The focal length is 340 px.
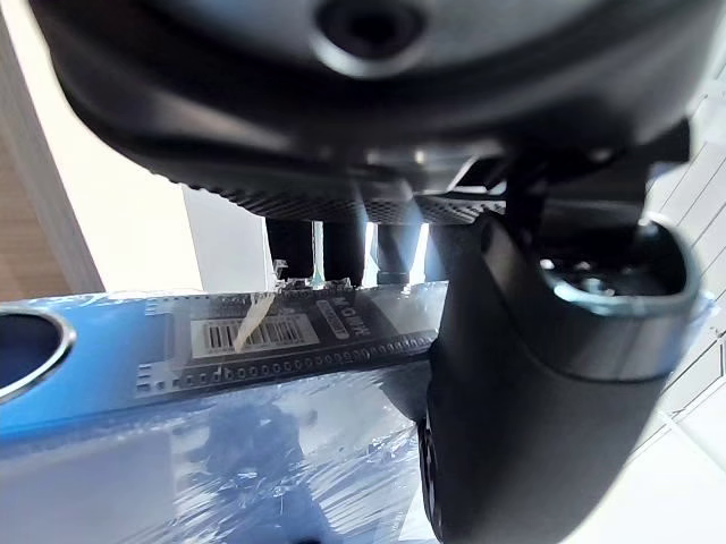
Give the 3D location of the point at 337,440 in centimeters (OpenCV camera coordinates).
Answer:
(-1.0, 3.9, 8.8)

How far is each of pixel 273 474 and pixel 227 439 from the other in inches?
0.78

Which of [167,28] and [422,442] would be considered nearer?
[167,28]

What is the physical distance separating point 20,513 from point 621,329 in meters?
0.116

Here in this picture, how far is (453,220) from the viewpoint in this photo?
84 mm

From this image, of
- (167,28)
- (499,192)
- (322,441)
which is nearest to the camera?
(167,28)

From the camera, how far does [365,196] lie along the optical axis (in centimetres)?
6.0

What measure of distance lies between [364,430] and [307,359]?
0.087ft

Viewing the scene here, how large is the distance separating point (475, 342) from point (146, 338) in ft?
0.243

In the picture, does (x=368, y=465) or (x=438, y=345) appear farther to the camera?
(x=368, y=465)

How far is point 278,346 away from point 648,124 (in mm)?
79

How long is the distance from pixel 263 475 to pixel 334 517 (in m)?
0.039

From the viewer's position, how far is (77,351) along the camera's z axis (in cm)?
7.4

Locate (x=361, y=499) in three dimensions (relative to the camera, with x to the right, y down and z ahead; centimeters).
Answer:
(-0.5, 6.7, 10.9)

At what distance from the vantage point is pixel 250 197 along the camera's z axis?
67 mm

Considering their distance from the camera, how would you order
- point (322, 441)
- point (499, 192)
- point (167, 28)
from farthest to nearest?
point (322, 441) > point (499, 192) > point (167, 28)

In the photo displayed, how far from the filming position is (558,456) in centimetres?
5.3

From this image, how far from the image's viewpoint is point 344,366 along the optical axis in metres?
0.079

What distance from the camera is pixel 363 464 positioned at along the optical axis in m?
0.097

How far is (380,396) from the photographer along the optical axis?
84mm

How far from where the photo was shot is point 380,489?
108mm

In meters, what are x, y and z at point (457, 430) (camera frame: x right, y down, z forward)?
(0.016, 0.027, 0.066)
